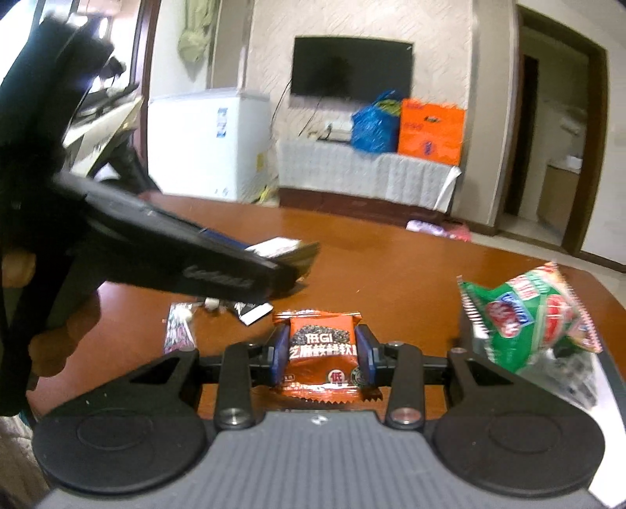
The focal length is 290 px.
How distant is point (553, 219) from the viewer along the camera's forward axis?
2.49m

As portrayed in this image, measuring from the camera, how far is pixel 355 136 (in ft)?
5.88

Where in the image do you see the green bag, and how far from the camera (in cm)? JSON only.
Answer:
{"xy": [536, 313], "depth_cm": 18.3}

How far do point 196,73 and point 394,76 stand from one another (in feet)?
6.04

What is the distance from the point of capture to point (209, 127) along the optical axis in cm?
175.1

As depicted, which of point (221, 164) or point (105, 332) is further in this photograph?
point (221, 164)

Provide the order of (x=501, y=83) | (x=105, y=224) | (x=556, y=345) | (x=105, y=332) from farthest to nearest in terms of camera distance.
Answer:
(x=501, y=83) → (x=105, y=332) → (x=556, y=345) → (x=105, y=224)

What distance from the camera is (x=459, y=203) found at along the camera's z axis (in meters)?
2.12

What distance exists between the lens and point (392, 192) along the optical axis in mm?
1852

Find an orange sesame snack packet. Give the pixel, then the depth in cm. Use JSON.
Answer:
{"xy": [322, 356], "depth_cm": 12.1}

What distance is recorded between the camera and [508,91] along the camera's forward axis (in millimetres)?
1608

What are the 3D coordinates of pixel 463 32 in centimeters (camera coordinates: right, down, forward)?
(112.6, -179.9, 152.9)

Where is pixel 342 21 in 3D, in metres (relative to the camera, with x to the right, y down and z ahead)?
(0.180, -1.939, 1.742)

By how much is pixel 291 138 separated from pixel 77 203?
8.057ft

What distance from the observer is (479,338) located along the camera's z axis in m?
0.21

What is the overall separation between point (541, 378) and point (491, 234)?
2.32m

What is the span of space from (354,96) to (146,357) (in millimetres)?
2274

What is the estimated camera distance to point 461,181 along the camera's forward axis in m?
2.05

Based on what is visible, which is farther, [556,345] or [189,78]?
[189,78]
